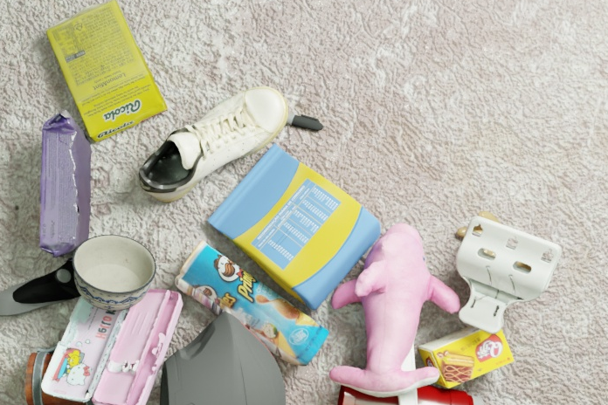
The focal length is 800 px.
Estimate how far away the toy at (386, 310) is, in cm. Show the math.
Edges: (396, 223), (396, 395)
Physical size ≈ 24.0 cm
Apparent size = 395 − 223 = 172 px
Depth = focal length × physical size ÷ apparent size = 800 × 24.0 ÷ 172 = 111.6 cm
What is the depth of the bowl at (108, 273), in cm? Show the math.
Edges: (73, 269), (156, 269)
Physical size ≈ 11.7 cm
Apparent size = 156 − 73 = 83 px
Depth = focal length × physical size ÷ apparent size = 800 × 11.7 ÷ 83 = 112.8 cm
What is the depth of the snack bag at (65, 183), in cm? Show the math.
Edges: (65, 111), (62, 256)
Physical size ≈ 20.8 cm
Apparent size = √((65 − 62)² + (256 − 111)²) = 145 px
Depth = focal length × physical size ÷ apparent size = 800 × 20.8 ÷ 145 = 114.8 cm
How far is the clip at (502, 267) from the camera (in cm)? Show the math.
Edges: (517, 229), (480, 329)
Physical size ≈ 14.5 cm
Apparent size = √((517 − 480)² + (329 − 229)²) = 107 px
Depth = focal length × physical size ÷ apparent size = 800 × 14.5 ÷ 107 = 108.4 cm
